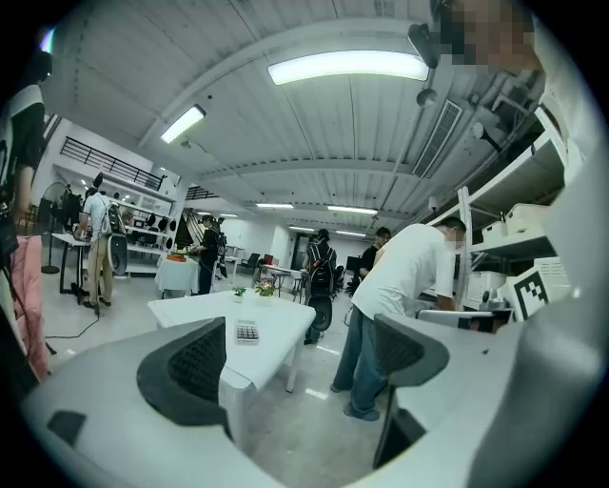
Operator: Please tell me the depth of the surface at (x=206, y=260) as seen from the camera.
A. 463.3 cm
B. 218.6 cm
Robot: B
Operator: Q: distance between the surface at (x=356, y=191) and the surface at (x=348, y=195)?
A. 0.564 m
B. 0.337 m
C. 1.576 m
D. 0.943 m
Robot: B
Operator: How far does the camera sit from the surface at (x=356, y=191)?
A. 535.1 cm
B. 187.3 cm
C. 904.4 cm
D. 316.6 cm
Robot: D
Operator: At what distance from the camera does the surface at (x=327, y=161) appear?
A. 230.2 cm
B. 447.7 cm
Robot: A
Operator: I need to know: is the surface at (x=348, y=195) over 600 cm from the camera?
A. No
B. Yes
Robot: A
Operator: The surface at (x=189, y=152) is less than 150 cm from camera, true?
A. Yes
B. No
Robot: B
